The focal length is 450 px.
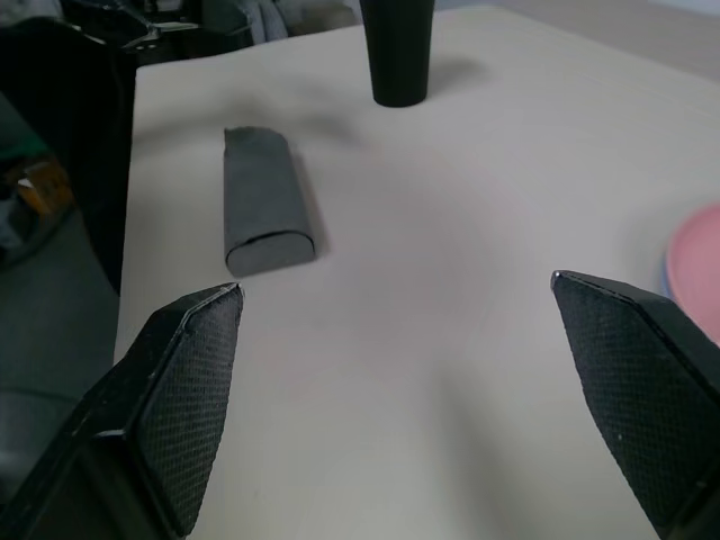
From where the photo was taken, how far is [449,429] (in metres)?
0.206

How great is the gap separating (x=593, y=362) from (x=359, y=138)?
1.260ft

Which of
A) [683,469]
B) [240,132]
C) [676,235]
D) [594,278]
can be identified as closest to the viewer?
[683,469]

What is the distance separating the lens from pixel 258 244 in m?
0.294

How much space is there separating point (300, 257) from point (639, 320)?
24.9 cm

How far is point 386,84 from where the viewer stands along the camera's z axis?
454 millimetres

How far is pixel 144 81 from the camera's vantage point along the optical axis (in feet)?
2.201

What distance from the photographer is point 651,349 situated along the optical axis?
2.68 inches

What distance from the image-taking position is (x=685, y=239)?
26.6cm

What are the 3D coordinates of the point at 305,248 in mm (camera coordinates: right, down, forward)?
(-34, -15, 302)

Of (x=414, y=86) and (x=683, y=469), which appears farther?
(x=414, y=86)

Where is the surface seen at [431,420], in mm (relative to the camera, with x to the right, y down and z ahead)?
(36, 71, 211)

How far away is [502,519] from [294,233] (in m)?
0.198

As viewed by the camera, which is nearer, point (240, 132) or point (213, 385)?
point (213, 385)

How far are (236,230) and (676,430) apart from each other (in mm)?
275

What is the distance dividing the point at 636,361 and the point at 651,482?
1.8 cm

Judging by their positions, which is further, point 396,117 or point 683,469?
point 396,117

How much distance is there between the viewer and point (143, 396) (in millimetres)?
59

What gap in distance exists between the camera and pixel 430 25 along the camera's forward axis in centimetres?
45.1

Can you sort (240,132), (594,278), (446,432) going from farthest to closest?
(240,132) → (446,432) → (594,278)

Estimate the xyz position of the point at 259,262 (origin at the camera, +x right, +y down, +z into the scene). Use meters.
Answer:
(-0.065, -0.005, 0.301)

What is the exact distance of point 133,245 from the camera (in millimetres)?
346

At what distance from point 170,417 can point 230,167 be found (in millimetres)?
334
